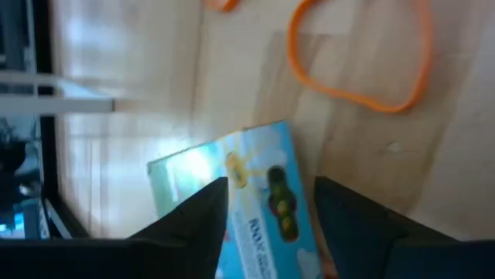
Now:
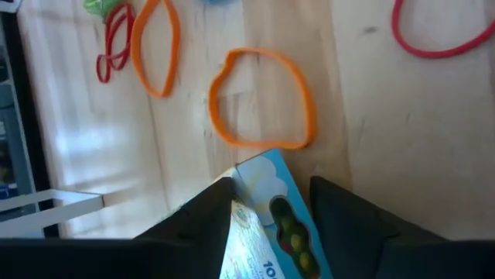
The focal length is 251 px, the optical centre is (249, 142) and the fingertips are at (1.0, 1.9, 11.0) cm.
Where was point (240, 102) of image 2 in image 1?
[324, 45]
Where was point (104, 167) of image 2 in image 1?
[121, 71]
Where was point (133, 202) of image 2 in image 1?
[149, 117]
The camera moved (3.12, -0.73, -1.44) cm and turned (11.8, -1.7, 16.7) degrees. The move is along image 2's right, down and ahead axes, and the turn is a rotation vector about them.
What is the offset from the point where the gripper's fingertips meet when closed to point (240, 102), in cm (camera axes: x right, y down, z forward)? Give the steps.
Match in image 1: (324, 45)
Lens distortion: small
With the camera's turn undone = (324, 45) rotated by (-11.8, 1.7, -16.7) degrees = (305, 82)
Parallax in x = 305 - 240 = 65 px
Pixels from centre = 305 - 249 = 56 px
Depth = (focal length · move right - pixels from centre · move ahead) / parallax = (251 · 3.12 - 56 · (-1.44)) / 65 = (783.12 - (-80.64)) / 65 = 863.76 / 65 = 13.3 cm
Right of the camera = (x - centre x) · depth / focal length = (240 - 249) · 13.3 / 251 = -0.5 cm
Down from the camera = (y - centre y) · depth / focal length = (102 - 142) · 13.3 / 251 = -2.1 cm
From the fingertips = (right, down, depth) - fingertips = (-0.5, -2.1, 13.3) - (1.0, 1.9, 11.0) = (-1.5, -4.0, 2.3) cm
Would closing now pinch that exact spot? no
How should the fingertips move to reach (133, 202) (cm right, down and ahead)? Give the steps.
Match in image 1: (149, 117)
Lens distortion: small
With the camera's turn undone = (149, 117) rotated by (-11.8, 1.7, -16.7) degrees = (161, 197)
Parallax in x = 161 - 133 = 28 px
Pixels from centre = 161 - 249 = -88 px
Depth = (focal length · move right - pixels from centre · move ahead) / parallax = (251 · 3.12 - (-88) · (-1.44)) / 28 = (783.12 - 126.72) / 28 = 656.4 / 28 = 23.4 cm
Right of the camera = (x - centre x) · depth / focal length = (133 - 249) · 23.4 / 251 = -10.8 cm
Down from the camera = (y - centre y) · depth / focal length = (202 - 142) · 23.4 / 251 = 5.6 cm
From the fingertips = (right, down, depth) - fingertips = (-10.8, 5.6, 23.4) - (1.0, 1.9, 11.0) = (-11.8, 3.7, 12.4) cm
Would closing now pinch that exact spot? no
